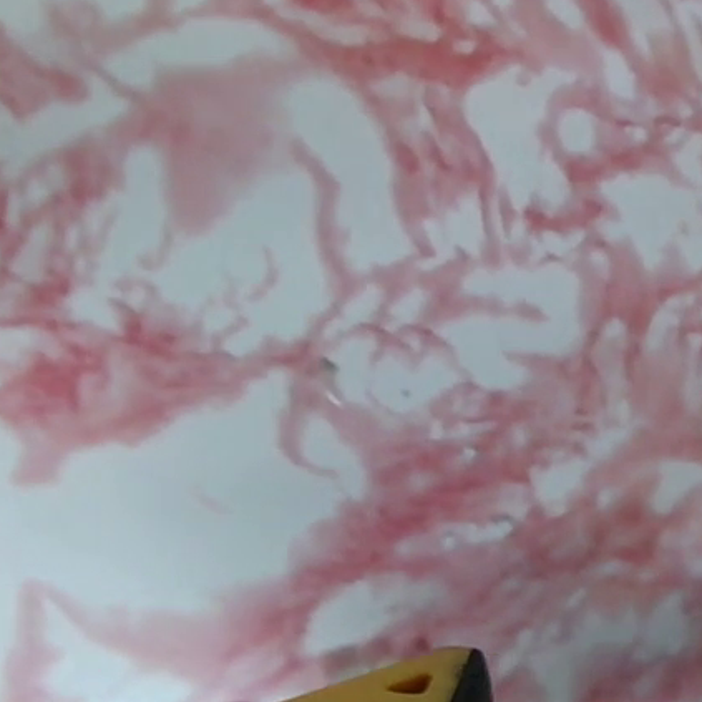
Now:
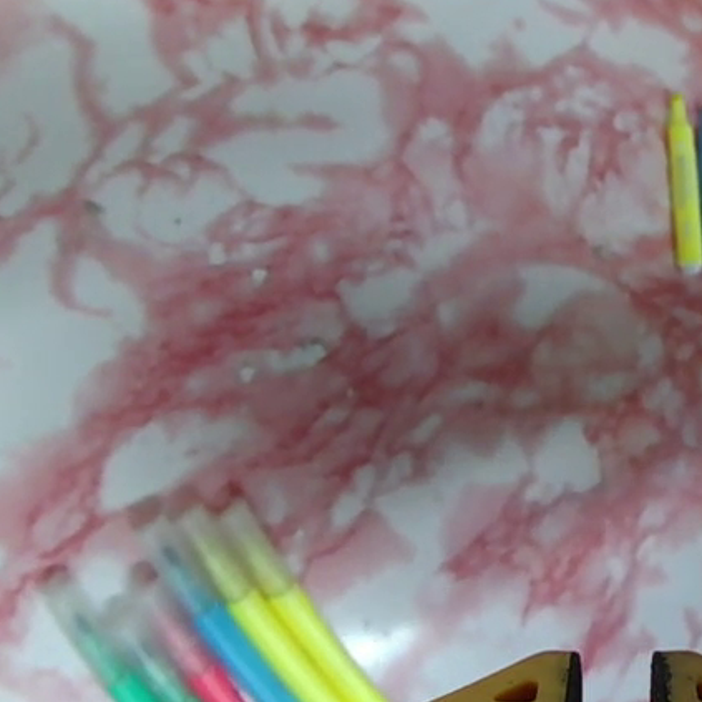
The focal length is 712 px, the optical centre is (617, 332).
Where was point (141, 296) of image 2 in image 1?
[366, 461]
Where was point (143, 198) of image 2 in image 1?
[376, 364]
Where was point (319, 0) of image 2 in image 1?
[539, 185]
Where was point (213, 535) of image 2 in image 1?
hidden
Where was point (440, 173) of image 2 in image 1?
[615, 371]
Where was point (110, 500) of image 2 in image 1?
[311, 646]
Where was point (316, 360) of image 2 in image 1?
[504, 535]
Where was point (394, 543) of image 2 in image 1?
[534, 693]
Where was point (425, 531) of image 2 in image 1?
[558, 685]
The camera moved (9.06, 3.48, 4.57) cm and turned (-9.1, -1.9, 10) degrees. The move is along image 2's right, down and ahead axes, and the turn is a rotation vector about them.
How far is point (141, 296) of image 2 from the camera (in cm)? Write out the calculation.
Match in image 1: (366, 461)
Lens distortion: too large to triangulate
Estimated depth: about 20.4 cm
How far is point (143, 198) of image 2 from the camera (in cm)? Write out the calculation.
Match in image 1: (376, 364)
Lens distortion: too large to triangulate
Estimated depth: about 20.6 cm
